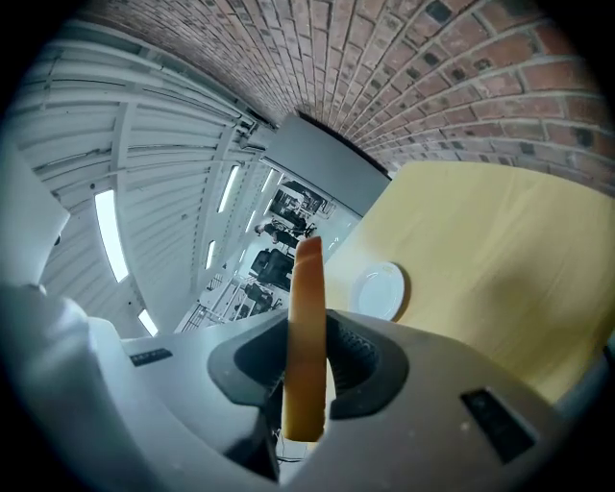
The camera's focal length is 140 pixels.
<question>camera to point (278, 255) distance pls
In feet, please.</question>
<answer>7</answer>
<question>camera to point (226, 275) distance pls
In feet, please.</question>
<answer>17</answer>
<question>camera to point (175, 221) distance pls
In feet, please.</question>
<answer>8</answer>
<question>camera to point (238, 149) distance pls
In feet, please.</question>
<answer>10</answer>
<question>camera to point (174, 250) distance pls
In feet, please.</question>
<answer>9</answer>
<question>camera to point (184, 188) distance pls
In feet, please.</question>
<answer>7</answer>
<question>What distance is there between point (391, 191) and point (278, 255), in feet?</question>
<answer>6</answer>
<question>How far are point (238, 149) and point (184, 188) from each other, in feet?</question>
<answer>6</answer>
